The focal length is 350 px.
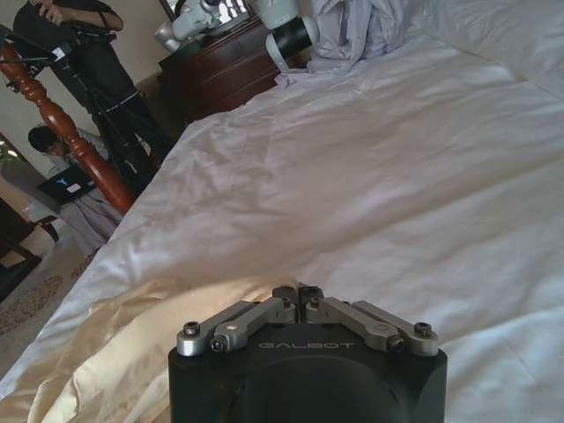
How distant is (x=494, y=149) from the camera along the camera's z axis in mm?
488

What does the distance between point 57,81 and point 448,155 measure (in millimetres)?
4040

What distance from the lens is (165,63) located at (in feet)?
9.48

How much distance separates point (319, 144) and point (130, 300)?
508 mm

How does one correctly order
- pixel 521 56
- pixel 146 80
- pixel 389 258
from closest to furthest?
pixel 389 258 → pixel 521 56 → pixel 146 80

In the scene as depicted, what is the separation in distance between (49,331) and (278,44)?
1570mm

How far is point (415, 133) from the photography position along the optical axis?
62.5 cm

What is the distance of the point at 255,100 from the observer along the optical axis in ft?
4.90

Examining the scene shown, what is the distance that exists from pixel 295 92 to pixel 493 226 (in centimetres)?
104.6

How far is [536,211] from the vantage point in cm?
37.0

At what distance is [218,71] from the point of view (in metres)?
2.91

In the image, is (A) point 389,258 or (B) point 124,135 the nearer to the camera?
(A) point 389,258

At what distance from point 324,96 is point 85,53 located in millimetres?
1525

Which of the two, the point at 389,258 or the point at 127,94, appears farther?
the point at 127,94

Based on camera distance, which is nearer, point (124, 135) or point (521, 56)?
point (521, 56)

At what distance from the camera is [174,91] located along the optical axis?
3013 mm

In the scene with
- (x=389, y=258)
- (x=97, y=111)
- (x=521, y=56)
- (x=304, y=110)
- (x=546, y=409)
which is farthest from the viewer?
(x=97, y=111)

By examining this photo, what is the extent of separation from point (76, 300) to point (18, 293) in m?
2.83

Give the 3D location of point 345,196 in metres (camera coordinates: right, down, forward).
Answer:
(0.113, -0.030, 0.584)

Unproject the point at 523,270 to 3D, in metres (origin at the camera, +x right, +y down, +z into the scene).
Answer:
(0.236, 0.055, 0.329)

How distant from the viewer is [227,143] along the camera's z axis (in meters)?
1.16

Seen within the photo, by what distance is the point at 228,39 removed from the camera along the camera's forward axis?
2.77 meters

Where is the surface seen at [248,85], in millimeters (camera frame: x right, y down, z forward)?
(-256, -1105, 2974)
